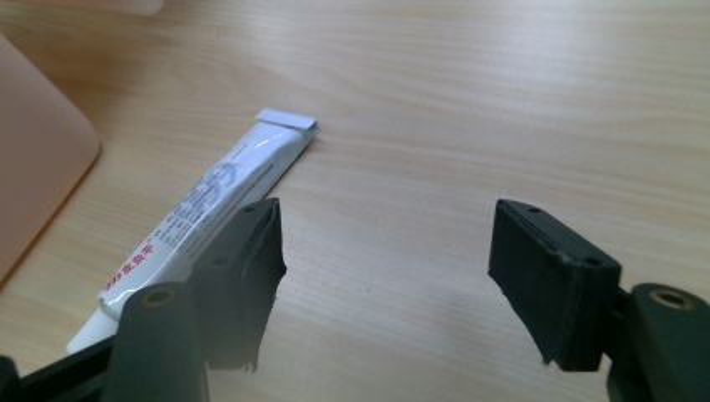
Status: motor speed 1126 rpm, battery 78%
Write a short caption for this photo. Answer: A white tube with printed text lies on a light wooden surface beside the dark jaws of a gripper.
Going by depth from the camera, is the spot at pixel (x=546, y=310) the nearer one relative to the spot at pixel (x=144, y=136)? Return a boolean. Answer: True
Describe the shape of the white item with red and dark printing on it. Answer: Long and narrow, with a flat crimped end
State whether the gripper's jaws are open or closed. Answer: The gripper's jaws are open.
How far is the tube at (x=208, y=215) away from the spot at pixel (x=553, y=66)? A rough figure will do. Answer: About 185 mm apart.
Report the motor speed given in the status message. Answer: The motor speed is 1126 rpm.
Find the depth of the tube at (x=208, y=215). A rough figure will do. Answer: Maybe 148 mm.
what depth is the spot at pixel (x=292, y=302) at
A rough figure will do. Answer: Looks like 143 mm.
